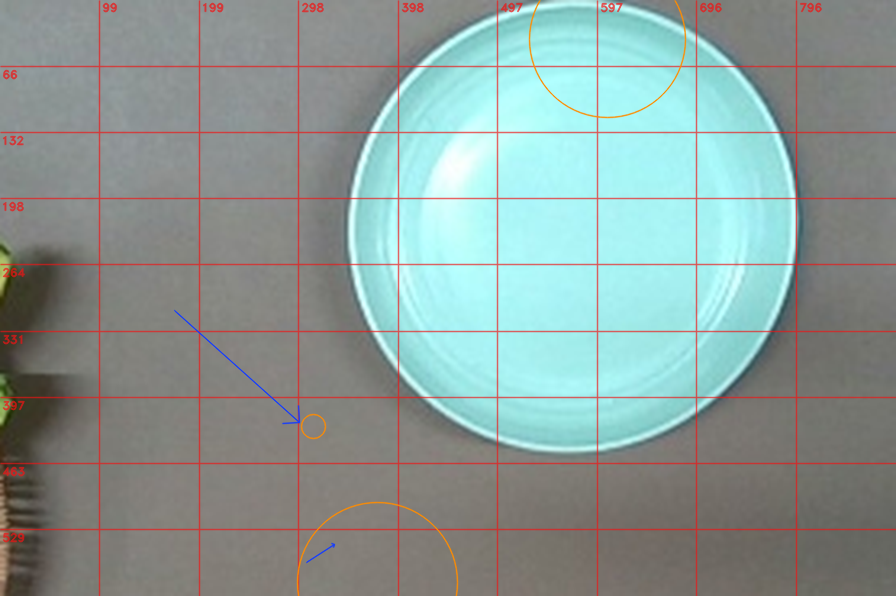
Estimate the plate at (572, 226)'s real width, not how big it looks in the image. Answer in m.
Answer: 0.201
